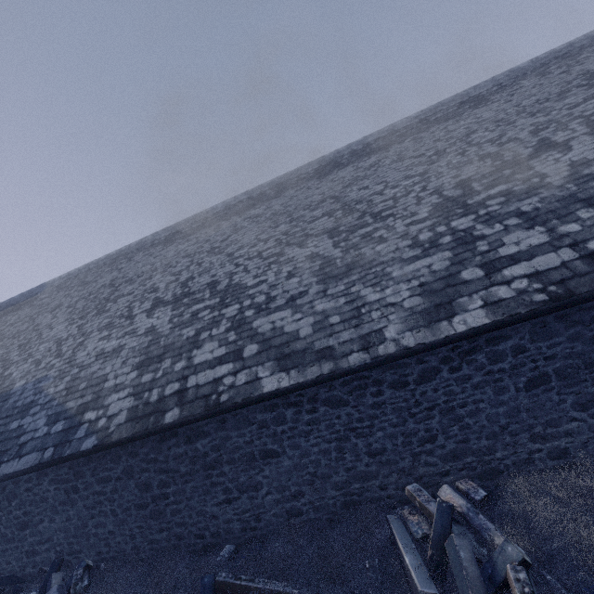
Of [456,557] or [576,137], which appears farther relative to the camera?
[576,137]

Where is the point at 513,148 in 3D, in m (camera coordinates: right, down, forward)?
(5.37, -3.67, 7.36)

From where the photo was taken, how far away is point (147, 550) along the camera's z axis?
6.18m

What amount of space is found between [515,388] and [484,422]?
29.6 inches

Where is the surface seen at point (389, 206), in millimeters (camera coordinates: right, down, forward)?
(2438, -2389, 7840)

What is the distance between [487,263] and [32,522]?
11.1 m

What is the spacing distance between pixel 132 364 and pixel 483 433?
7.62 m

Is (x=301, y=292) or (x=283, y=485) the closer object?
(x=283, y=485)

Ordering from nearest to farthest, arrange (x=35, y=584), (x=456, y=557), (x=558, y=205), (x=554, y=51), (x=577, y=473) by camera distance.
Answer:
(x=456, y=557) < (x=577, y=473) < (x=558, y=205) < (x=35, y=584) < (x=554, y=51)

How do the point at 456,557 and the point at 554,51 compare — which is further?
the point at 554,51

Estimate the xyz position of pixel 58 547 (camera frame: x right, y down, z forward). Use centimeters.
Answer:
(-534, 559, 663)

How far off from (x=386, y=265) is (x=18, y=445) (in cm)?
951

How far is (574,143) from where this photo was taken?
6.59m

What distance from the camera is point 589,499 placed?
13.6 ft

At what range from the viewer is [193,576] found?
5.41 metres

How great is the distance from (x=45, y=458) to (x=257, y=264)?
6.43 m

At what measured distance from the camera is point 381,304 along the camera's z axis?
18.6ft

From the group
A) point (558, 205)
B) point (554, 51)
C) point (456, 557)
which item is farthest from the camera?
point (554, 51)

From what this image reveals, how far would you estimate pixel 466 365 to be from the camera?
4902 mm

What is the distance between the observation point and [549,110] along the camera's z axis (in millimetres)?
7852

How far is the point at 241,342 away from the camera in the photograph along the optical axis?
21.1ft

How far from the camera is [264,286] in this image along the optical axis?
755 centimetres

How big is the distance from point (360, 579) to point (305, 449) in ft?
6.21
